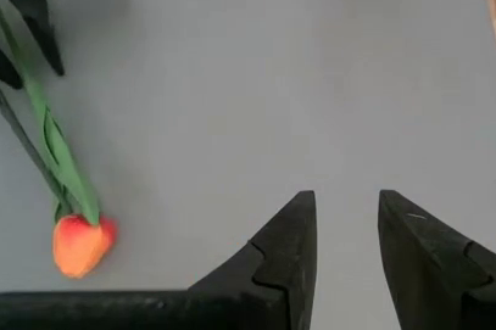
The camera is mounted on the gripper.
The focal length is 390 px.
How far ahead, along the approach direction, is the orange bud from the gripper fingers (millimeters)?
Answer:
121
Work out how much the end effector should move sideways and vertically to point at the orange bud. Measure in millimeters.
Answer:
159 to the left, 96 down
